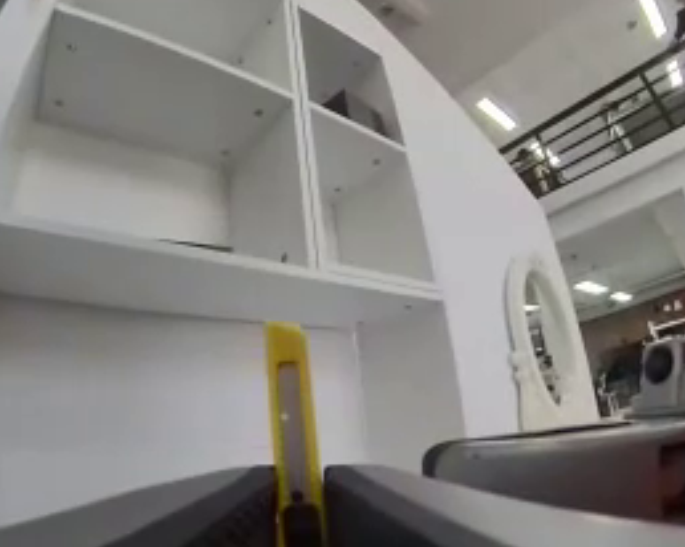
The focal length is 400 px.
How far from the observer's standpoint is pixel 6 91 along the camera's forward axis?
11.72 inches

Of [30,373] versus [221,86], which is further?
[221,86]

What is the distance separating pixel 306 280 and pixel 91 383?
1.108ft

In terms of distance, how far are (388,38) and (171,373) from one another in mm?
1623

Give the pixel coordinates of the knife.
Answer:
(293, 503)

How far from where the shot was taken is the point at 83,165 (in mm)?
565

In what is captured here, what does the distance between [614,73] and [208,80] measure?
7047mm

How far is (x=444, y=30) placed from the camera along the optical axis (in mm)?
4953

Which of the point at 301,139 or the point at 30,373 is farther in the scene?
the point at 301,139

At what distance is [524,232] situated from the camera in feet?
6.172

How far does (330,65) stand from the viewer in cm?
88.6

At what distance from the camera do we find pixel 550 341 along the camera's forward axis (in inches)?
69.53

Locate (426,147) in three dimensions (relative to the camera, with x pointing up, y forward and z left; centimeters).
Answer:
(45.1, 142.5, -30.7)

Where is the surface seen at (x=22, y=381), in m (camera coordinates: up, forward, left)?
(-0.145, 0.417, 0.419)

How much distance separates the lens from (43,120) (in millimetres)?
525

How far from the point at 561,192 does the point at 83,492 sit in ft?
13.488

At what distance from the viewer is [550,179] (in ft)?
14.175

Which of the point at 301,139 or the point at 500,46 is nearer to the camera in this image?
the point at 301,139
